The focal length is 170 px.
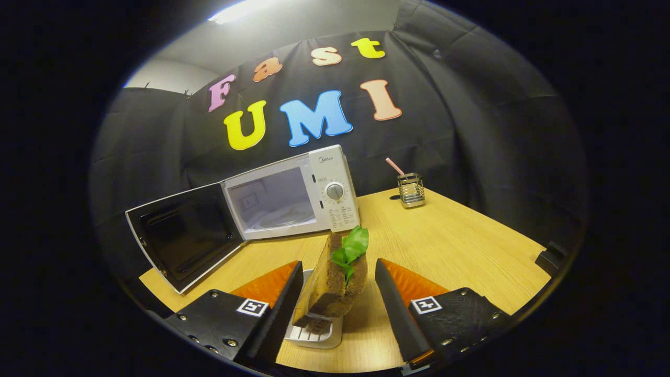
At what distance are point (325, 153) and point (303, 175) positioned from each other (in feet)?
0.323

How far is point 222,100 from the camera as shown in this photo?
79.8cm

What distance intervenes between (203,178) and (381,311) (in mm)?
1273

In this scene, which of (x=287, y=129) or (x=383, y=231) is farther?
(x=287, y=129)

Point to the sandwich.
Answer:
[331, 285]

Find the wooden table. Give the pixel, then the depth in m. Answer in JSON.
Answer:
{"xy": [460, 251], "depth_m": 0.246}

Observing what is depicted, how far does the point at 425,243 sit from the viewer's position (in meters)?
0.318

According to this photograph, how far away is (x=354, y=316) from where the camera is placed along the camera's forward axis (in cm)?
17.5

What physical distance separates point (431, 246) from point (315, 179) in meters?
0.317

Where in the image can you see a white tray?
[321, 339]

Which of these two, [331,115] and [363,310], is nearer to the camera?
[363,310]

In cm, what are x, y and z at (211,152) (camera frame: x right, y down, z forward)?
(-85.7, -32.8, 86.9)

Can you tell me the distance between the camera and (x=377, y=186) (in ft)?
2.773

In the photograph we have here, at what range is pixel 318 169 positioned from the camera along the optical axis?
0.408 meters

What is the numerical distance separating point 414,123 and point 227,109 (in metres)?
1.147

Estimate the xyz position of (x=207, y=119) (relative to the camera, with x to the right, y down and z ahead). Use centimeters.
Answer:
(-94.4, -62.0, 82.2)

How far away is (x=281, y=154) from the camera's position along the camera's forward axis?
0.861m

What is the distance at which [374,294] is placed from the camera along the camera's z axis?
21.3 centimetres

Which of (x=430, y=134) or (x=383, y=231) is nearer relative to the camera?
(x=383, y=231)

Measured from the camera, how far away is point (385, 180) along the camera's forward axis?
835 millimetres
